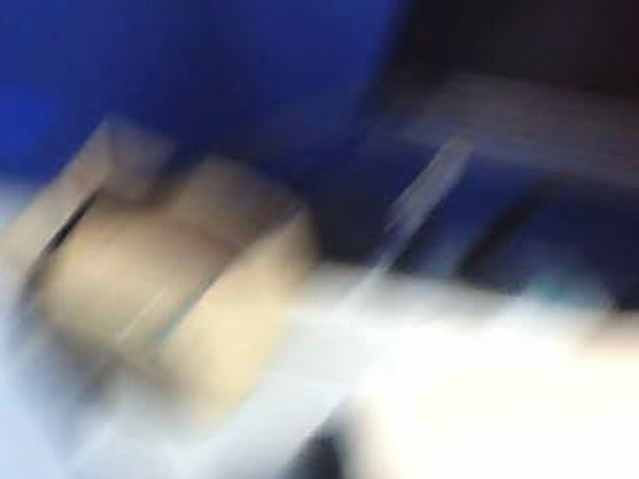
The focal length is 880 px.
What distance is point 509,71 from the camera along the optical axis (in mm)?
410

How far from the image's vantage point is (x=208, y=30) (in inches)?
21.02

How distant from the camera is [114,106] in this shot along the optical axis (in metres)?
0.546

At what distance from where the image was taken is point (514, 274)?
565mm

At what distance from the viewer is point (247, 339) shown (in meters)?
0.418

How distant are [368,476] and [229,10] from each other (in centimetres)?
33.7

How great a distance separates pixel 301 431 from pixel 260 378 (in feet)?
0.138

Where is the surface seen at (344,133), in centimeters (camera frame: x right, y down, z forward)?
(1.6, -6.7, 57.4)

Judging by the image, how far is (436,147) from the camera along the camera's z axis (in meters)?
0.420

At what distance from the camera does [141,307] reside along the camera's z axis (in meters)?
0.412

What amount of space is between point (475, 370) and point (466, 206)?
0.898 ft

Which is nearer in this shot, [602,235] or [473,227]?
[473,227]

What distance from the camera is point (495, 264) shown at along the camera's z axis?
1.625ft

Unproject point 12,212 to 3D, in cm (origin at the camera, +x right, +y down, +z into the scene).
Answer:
(-19.4, -1.8, 54.7)

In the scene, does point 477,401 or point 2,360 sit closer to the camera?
point 2,360

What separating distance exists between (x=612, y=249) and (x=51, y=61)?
39.2 centimetres

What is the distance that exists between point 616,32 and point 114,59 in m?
0.283

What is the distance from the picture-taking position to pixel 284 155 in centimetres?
57.5

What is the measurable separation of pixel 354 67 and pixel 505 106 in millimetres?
161

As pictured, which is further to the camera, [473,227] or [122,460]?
[473,227]

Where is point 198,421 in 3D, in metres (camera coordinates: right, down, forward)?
(-0.055, 0.084, 0.402)

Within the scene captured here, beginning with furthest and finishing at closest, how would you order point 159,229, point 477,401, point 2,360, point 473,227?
point 473,227, point 159,229, point 477,401, point 2,360

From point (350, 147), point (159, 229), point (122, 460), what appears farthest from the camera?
point (350, 147)
